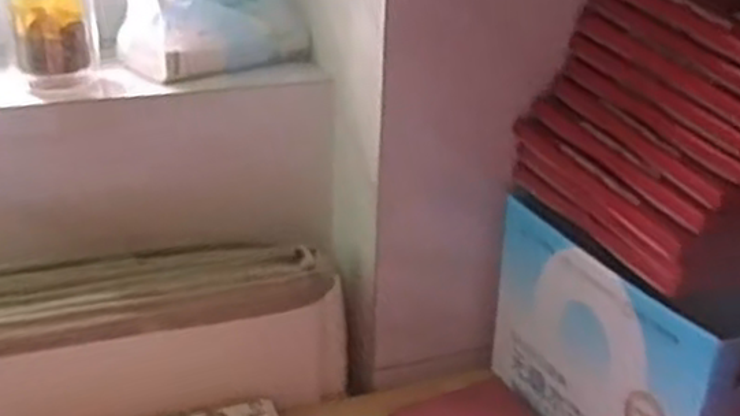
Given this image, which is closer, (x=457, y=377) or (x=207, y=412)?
(x=207, y=412)

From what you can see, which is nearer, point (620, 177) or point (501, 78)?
point (620, 177)

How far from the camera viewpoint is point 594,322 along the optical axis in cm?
64.5

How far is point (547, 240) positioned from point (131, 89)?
1.106ft

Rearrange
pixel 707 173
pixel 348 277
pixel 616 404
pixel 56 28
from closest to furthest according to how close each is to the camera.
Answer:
pixel 707 173 → pixel 616 404 → pixel 56 28 → pixel 348 277

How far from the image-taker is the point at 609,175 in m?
0.63

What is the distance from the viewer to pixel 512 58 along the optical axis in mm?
726

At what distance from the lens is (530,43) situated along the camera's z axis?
0.72 m

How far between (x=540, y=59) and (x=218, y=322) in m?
0.31

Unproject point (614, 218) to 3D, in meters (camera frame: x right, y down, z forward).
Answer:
(0.157, 0.007, 0.616)

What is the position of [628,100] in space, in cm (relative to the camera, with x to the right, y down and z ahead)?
(17.4, -7.2, 64.7)

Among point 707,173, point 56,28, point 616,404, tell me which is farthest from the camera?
point 56,28

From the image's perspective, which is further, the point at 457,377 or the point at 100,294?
the point at 457,377

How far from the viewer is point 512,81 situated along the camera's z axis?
0.73 metres

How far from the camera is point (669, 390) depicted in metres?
0.59

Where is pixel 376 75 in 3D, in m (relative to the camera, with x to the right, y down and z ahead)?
(0.005, -0.092, 0.675)

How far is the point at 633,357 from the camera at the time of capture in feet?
2.02

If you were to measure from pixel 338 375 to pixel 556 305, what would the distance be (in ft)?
0.62

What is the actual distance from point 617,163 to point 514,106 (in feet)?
0.42

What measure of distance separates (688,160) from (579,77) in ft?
0.44

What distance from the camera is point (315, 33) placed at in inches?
30.93

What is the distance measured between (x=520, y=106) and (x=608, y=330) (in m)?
0.20

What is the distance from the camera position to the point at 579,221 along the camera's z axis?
2.132ft
